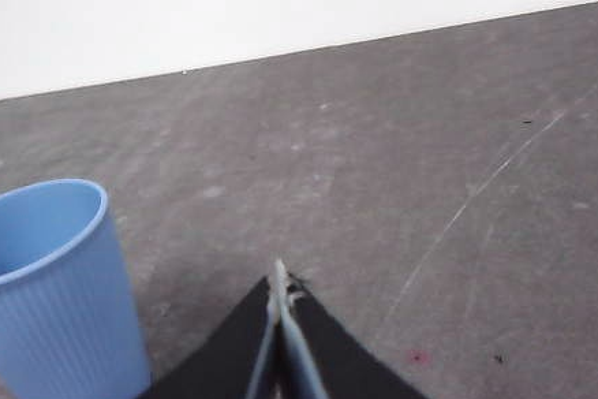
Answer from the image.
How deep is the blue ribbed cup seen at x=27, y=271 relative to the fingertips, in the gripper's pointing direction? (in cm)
9.2 cm
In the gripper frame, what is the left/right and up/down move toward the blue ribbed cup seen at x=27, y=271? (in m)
left 0.096 m, down 0.048 m
